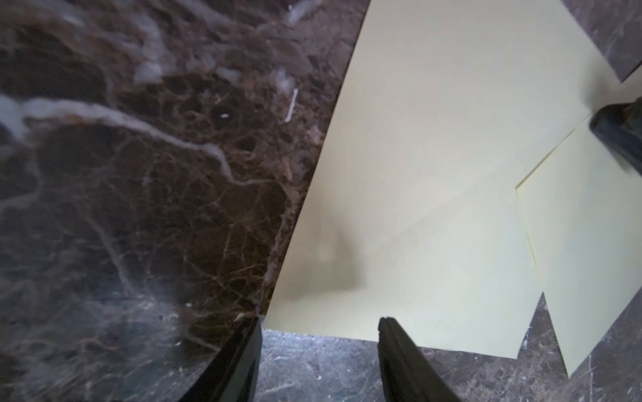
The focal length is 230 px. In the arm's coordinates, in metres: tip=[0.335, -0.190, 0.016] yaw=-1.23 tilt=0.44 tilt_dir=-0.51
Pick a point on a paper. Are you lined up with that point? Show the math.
Paper: pixel (464, 91)
Where the gripper would land: (311, 313)
Error right in the picture ~ 0.080 m
Error up in the picture ~ 0.097 m
Picture right, in the arm's axes = (cos(yaw), sin(yaw)) = (cos(-1.23), sin(-1.23)) = (0.334, -0.942)
Picture up, in the arm's axes = (-sin(yaw), cos(yaw)) = (0.942, 0.334)
Move = error right * picture right + error up * picture up = 0.080 * (0.334, -0.942) + 0.097 * (0.942, 0.334) = (0.118, -0.043) m
Target = tip + move = (0.335, -0.190) + (0.118, -0.043) = (0.453, -0.233) m
Distance to move = sqrt(0.118**2 + (-0.043)**2) = 0.126 m
Lined up (within 0.02 m)? 0.126 >= 0.02, so no
